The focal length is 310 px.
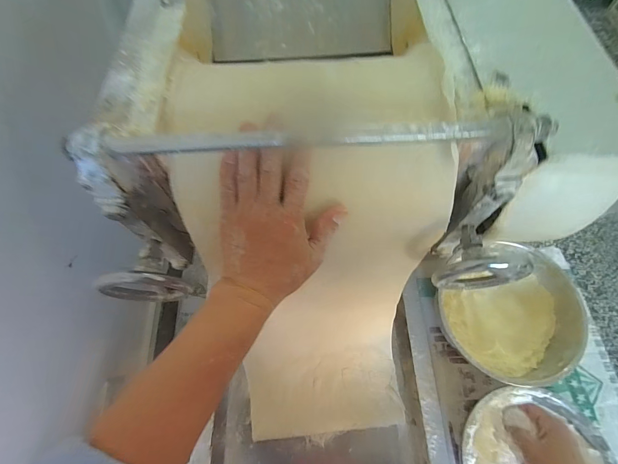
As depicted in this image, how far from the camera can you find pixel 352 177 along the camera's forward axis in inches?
11.51

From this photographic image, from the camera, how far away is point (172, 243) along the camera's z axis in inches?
15.06

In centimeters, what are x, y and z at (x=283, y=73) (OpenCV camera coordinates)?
(-2.5, -15.8, 31.2)

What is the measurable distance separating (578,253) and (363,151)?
1.549 metres

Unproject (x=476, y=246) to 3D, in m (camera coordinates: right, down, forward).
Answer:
(0.178, 0.016, 0.333)

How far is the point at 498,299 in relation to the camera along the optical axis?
0.628 m

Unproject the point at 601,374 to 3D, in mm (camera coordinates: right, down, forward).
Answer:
(557, 272, 596)

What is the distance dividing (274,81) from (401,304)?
0.503 meters

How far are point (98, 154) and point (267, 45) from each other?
0.321 m

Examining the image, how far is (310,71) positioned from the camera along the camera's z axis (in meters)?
0.315

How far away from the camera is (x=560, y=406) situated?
1.687 feet

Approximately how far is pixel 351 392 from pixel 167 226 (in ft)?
1.461

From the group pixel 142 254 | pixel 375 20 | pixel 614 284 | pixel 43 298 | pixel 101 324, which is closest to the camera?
pixel 142 254

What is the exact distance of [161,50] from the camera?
0.315 meters

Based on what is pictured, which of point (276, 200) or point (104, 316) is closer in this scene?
point (276, 200)

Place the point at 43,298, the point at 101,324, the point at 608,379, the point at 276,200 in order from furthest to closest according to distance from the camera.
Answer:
the point at 101,324
the point at 43,298
the point at 608,379
the point at 276,200

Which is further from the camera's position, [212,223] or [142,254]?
[142,254]

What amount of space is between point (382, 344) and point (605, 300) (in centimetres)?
125.2

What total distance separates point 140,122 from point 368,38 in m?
0.349

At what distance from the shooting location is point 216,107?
0.288 metres

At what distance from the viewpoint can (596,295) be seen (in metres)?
1.261

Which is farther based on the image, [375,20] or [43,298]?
[43,298]

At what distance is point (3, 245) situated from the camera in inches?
22.47
